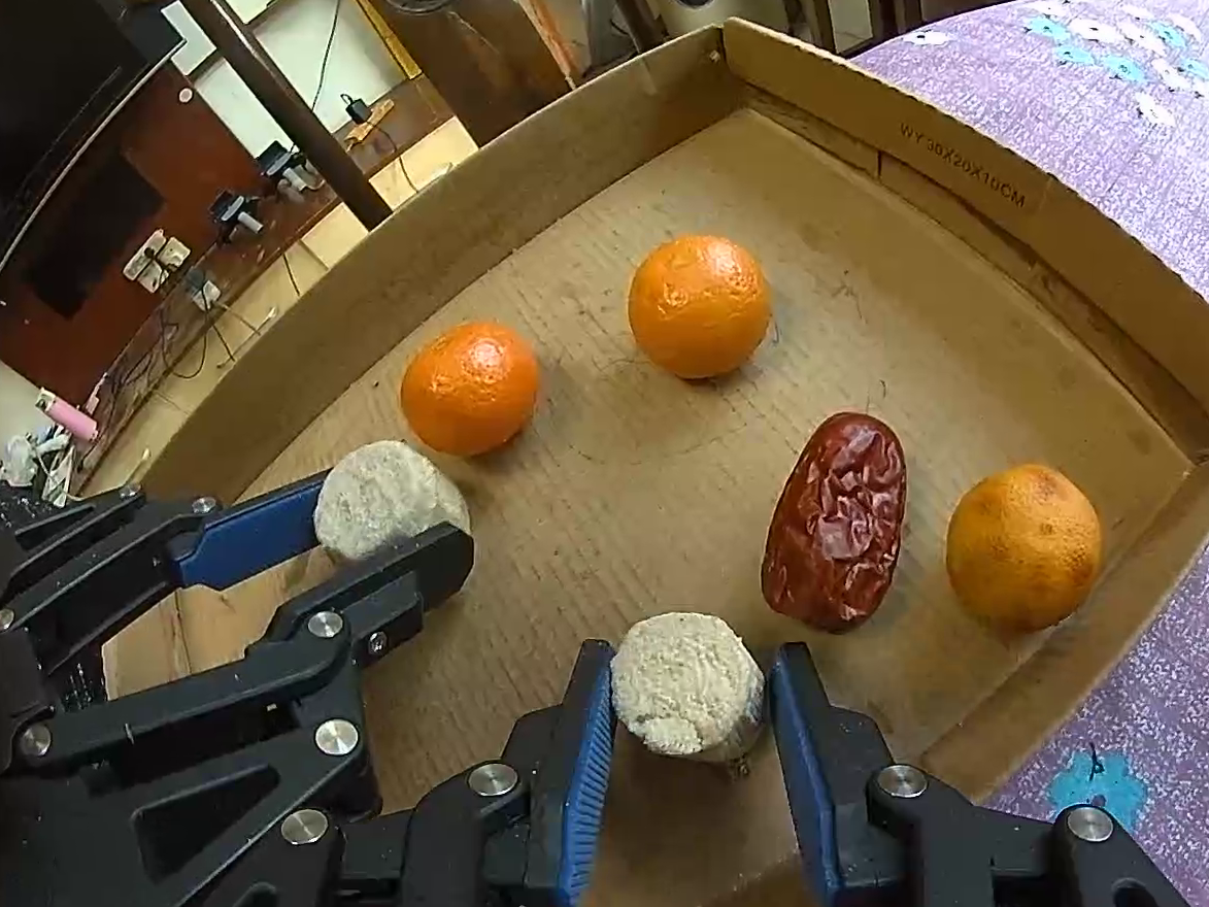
Sliding the shallow cardboard tray seen at column 951, row 293 over to the purple flowered cloth seen at column 1163, row 111 would move it in the image in this vertical direction: up.
For horizontal centring in the image, the red date has to move to the left.
To place the shallow cardboard tray seen at column 951, row 293 at the purple flowered cloth seen at column 1163, row 111, the robot would have to move it horizontally to the right in the image.
Distance to the camera of the purple flowered cloth seen at column 1163, row 111, compared with the red date: farther.
The vertical direction in the picture that takes the purple flowered cloth seen at column 1163, row 111 to the red date is down.
